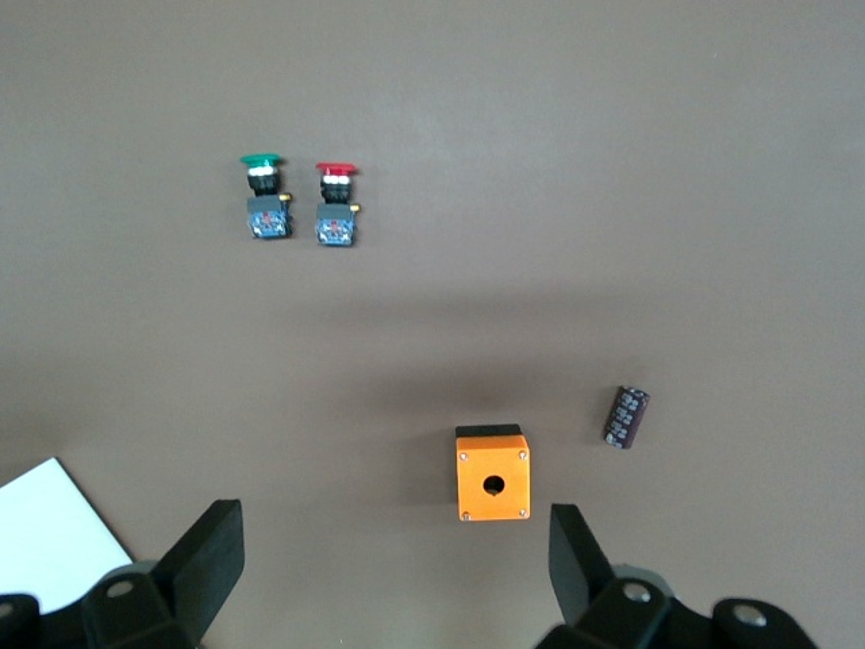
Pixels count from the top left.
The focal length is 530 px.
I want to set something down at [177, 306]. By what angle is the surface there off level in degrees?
About 0 degrees
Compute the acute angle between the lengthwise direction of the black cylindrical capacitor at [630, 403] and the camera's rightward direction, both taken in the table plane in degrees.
About 72 degrees
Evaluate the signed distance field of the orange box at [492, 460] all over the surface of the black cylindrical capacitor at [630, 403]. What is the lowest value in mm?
About 91 mm
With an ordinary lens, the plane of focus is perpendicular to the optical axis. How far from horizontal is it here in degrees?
About 12 degrees
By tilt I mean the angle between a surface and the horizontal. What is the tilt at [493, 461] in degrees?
About 4 degrees
